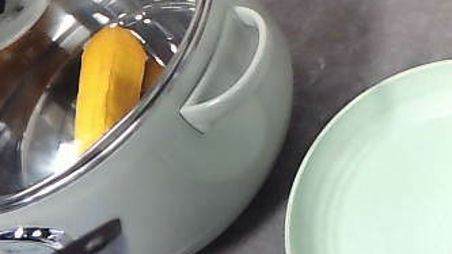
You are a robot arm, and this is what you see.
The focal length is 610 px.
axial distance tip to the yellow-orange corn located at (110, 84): 28 centimeters.
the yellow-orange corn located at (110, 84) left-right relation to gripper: Left.
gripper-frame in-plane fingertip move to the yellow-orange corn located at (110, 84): 12 centimeters left / 6 centimeters down.
